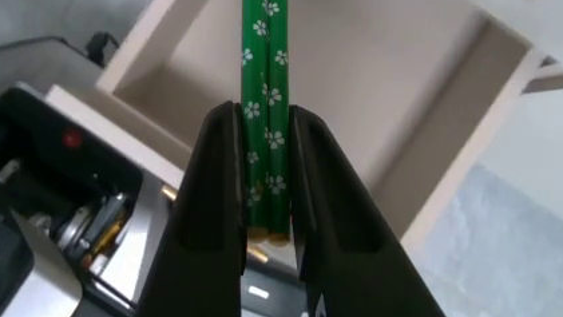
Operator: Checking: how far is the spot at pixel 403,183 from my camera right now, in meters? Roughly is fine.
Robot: About 0.54 m from the camera.
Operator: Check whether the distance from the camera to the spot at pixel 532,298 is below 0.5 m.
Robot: no
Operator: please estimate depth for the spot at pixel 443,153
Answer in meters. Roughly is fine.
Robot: 0.50 m or so.
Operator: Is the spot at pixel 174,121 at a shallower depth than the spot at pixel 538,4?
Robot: no
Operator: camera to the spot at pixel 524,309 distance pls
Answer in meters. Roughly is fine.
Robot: Somewhere near 1.11 m.
